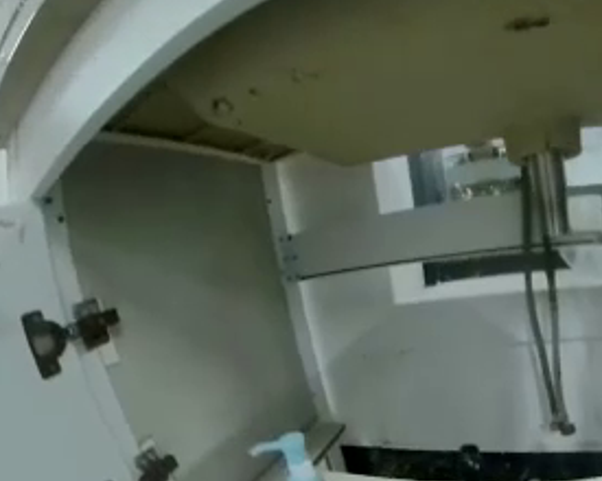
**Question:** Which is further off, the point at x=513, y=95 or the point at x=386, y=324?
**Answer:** point at x=386, y=324

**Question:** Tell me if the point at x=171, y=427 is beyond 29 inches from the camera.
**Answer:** no

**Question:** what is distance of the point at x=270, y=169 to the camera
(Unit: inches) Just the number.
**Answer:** 26.7

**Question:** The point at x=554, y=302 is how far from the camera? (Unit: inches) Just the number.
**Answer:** 14.1

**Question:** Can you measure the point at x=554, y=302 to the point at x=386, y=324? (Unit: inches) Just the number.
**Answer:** 12.3

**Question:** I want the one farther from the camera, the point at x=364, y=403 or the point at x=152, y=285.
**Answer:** point at x=364, y=403

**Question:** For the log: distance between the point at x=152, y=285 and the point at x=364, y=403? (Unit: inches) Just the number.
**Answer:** 18.4

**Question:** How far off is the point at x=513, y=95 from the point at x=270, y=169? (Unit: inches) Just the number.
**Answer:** 19.3

